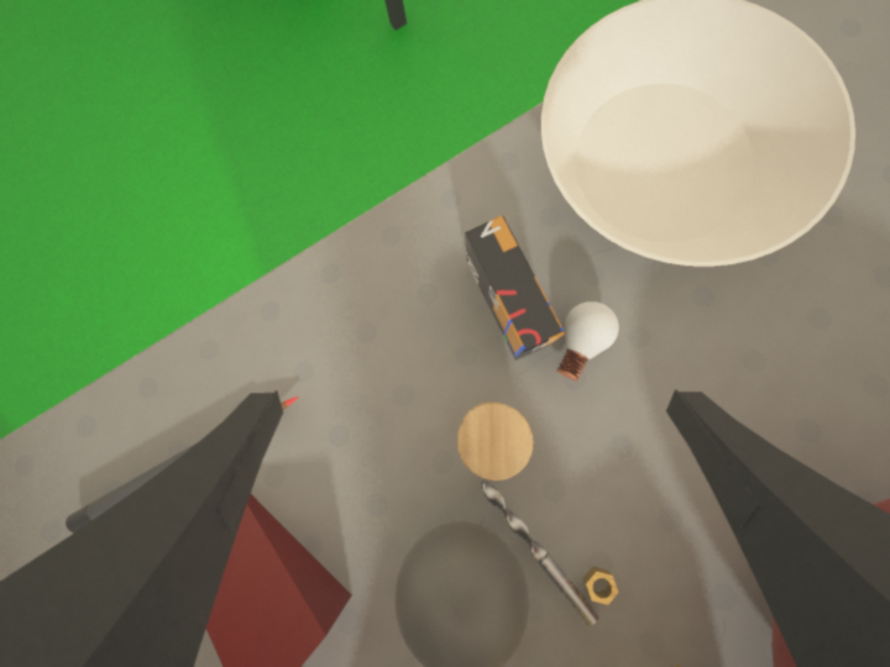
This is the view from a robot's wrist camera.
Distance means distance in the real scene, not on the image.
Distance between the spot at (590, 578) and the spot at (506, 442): 8.5 centimeters
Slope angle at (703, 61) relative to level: 53 deg
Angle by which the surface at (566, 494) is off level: 0 deg
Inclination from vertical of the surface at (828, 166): 30 deg
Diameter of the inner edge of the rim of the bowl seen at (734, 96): 13.3 centimeters
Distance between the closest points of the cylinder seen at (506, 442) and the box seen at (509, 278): 2.4 centimeters
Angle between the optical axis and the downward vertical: 10 deg
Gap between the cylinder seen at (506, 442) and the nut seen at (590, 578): 6.3 centimeters
